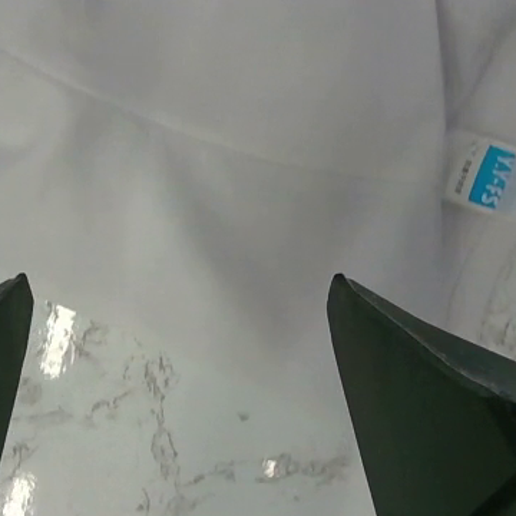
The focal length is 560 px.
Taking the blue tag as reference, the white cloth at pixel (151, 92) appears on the left side in the photo.
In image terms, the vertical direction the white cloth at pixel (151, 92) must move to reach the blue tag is down.
